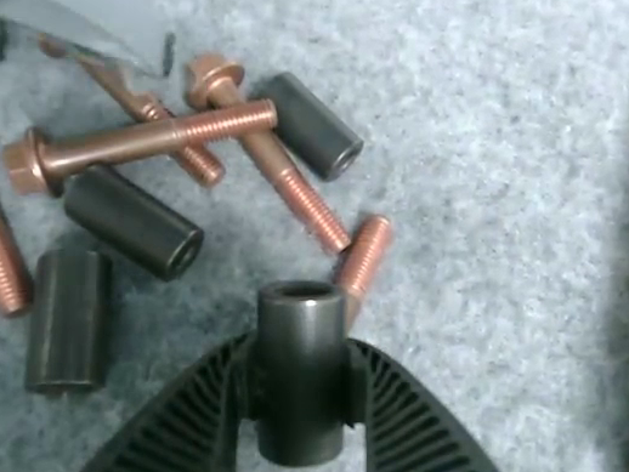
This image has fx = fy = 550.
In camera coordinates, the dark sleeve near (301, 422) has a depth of 11.2 centimeters.
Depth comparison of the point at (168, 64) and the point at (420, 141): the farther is the point at (420, 141).
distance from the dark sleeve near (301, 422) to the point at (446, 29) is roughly 16.2 centimeters
